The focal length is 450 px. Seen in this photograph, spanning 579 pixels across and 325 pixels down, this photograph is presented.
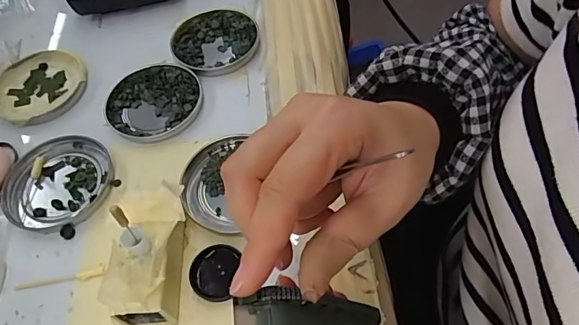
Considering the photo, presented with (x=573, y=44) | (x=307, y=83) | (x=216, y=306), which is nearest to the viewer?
(x=573, y=44)

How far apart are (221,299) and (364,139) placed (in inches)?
5.83

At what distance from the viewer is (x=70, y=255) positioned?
30.5 centimetres

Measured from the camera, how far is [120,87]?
378mm

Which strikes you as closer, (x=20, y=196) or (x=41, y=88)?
(x=20, y=196)

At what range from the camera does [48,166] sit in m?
0.347

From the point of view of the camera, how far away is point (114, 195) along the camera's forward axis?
1.080 feet

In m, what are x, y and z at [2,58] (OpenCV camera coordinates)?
(-0.257, -0.094, 0.400)

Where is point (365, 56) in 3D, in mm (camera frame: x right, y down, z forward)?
(221, -310, 1295)

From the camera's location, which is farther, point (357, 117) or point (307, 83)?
point (307, 83)

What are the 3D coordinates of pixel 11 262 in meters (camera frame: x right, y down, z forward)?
(-0.190, 0.068, 0.304)

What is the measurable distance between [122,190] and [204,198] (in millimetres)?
65

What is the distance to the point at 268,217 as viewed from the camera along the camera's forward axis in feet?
0.568

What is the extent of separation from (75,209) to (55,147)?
0.209 feet

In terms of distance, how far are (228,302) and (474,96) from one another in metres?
0.188

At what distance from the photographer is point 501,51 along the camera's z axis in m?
0.325

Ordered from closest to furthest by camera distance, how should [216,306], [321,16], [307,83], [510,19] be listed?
1. [216,306]
2. [510,19]
3. [307,83]
4. [321,16]

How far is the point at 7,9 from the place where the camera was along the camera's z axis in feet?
1.487

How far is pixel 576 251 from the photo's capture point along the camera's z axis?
0.628 feet

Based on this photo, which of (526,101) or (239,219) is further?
(526,101)

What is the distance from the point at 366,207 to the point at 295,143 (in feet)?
0.141

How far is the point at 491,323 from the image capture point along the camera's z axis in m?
0.289

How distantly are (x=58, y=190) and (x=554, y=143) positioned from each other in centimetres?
32.2
